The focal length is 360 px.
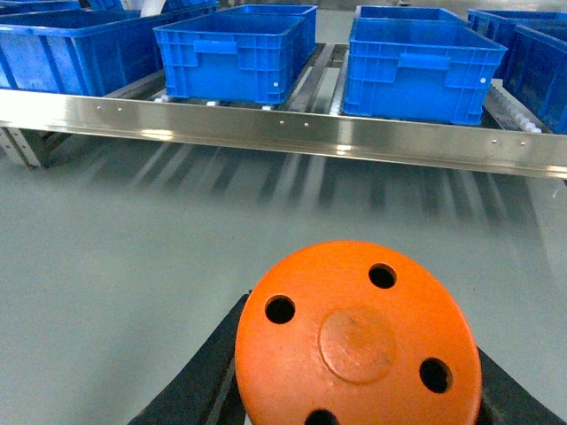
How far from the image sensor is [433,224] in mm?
1055

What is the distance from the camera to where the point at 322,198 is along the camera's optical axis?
45.11 inches

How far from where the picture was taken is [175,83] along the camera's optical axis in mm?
901

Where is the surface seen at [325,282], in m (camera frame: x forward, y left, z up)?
(0.071, -0.007, -0.012)

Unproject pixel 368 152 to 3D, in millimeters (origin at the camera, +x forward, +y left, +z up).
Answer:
(815, -180, 155)

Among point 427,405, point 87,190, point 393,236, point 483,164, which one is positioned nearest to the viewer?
point 427,405

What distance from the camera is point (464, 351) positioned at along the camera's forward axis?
68mm

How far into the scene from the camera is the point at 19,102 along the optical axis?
0.91m

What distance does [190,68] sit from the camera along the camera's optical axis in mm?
871

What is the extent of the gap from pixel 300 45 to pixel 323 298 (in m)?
1.19

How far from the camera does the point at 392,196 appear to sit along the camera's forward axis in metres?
1.15

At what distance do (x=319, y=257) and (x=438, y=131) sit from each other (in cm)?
77.4

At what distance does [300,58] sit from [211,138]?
48.0 centimetres

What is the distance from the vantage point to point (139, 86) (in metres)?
0.95

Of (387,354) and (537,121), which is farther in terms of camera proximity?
(537,121)

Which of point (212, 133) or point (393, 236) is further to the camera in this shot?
point (393, 236)

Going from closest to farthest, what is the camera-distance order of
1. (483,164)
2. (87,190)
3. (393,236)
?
(483,164) → (393,236) → (87,190)

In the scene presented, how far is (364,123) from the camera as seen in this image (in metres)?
0.77

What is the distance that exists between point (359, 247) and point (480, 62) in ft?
2.69

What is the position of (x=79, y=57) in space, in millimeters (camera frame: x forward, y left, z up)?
(822, 488, 378)

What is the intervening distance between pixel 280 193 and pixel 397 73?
1.757 feet

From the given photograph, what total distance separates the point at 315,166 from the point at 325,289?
48.34 inches

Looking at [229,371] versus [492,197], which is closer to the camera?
[229,371]
